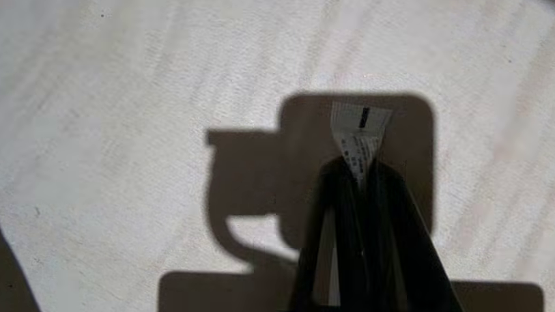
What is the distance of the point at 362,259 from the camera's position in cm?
8.9

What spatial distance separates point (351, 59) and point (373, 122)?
0.019 m

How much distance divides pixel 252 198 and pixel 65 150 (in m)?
0.056

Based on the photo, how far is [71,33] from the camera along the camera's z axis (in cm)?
13.2

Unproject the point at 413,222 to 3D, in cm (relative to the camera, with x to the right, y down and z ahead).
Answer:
(3.1, 1.5, 9.7)

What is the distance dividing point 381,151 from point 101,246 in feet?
0.292

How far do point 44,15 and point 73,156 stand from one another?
39 millimetres

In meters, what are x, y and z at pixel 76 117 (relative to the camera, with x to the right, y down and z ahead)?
(-0.058, -0.011, 0.134)

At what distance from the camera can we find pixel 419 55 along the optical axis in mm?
126

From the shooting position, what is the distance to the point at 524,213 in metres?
0.128

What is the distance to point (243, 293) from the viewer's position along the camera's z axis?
5.35 inches

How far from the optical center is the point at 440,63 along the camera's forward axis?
126 millimetres

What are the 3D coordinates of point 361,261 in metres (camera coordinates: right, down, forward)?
(0.017, 0.022, 0.089)

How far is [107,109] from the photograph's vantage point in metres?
0.133

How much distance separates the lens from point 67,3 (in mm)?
131

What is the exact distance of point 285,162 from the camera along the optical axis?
13.2 cm

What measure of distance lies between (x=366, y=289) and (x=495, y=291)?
2.85 inches

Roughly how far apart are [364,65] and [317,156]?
29 mm
